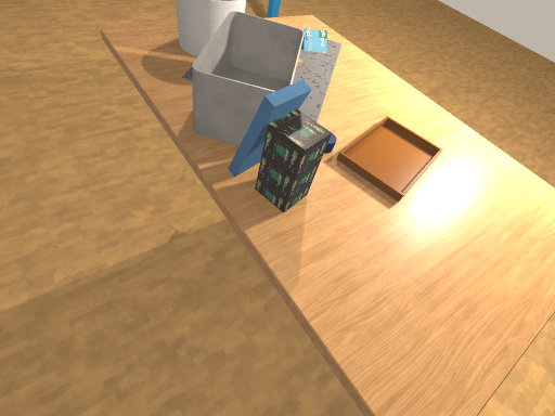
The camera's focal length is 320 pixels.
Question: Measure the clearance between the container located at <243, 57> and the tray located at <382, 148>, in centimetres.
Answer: 13.4

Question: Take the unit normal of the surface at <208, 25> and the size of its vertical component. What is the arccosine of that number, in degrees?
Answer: 88

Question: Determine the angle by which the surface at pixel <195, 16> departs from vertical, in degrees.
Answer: 2

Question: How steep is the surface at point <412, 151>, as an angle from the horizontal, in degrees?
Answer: 0

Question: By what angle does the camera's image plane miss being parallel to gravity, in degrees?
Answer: 49

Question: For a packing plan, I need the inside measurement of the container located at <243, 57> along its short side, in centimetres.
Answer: 17.5

